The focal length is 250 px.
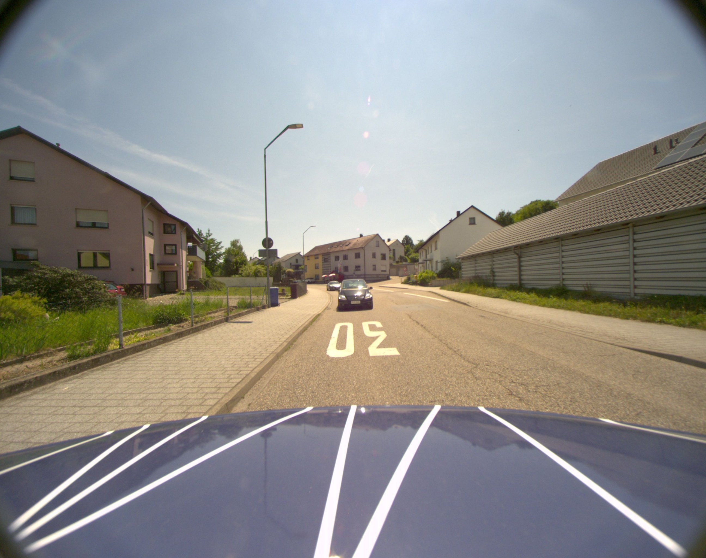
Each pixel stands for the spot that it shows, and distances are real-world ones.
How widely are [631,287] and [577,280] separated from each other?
6.67ft

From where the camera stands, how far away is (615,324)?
7013 millimetres

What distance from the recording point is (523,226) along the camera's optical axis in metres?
16.3

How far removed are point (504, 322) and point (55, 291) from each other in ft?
46.1

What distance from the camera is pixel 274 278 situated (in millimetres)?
43662

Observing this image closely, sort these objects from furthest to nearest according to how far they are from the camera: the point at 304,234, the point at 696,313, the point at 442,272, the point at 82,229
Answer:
the point at 304,234, the point at 442,272, the point at 82,229, the point at 696,313

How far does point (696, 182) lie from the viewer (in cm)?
743

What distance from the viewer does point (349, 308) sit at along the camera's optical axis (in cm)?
1221

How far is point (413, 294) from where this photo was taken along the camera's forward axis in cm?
2076

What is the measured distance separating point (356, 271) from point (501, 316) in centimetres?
4804

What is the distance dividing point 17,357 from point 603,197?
19.7m

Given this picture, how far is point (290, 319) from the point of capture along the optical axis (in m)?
10.1

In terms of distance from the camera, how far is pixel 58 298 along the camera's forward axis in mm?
7411

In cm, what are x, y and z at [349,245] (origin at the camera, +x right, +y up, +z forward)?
(-105, 852, 5846)

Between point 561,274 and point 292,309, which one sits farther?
point 292,309

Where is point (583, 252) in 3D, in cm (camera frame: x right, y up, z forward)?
(904, 115, 978)

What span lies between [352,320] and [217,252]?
168ft

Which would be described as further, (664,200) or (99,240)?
(99,240)

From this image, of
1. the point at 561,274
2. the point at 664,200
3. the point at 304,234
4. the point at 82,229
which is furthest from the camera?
the point at 304,234

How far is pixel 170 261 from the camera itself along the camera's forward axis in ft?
74.8

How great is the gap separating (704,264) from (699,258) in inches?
7.5

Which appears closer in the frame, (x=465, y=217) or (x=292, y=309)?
(x=292, y=309)

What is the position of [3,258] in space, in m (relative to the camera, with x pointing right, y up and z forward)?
(-22.13, 1.44, 15.64)
